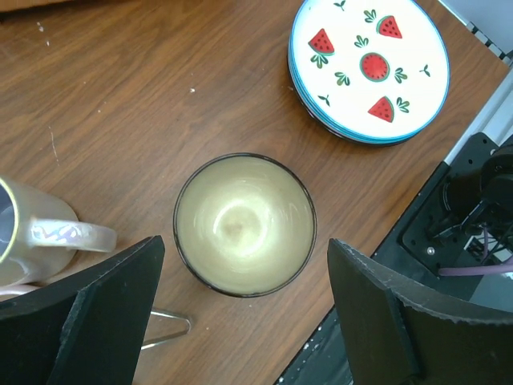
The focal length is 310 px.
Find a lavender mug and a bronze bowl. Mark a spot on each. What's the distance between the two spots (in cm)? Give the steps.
Lavender mug: at (32, 233), depth ≈ 21.4 cm
Bronze bowl: at (244, 224), depth ≈ 33.3 cm
Offset in the image plane ≈ 14.0 cm
Depth offset = 33.3 - 21.4 = 11.9 cm
Distance = √(offset in the image plane² + depth offset²) = √(14.0² + 11.9²) = 18.4 cm
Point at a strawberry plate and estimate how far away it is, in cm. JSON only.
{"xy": [369, 68], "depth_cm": 37.9}
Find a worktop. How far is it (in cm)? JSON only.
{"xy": [120, 104], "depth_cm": 34.6}
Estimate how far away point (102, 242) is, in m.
0.243
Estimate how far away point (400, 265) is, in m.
0.365
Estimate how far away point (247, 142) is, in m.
0.364
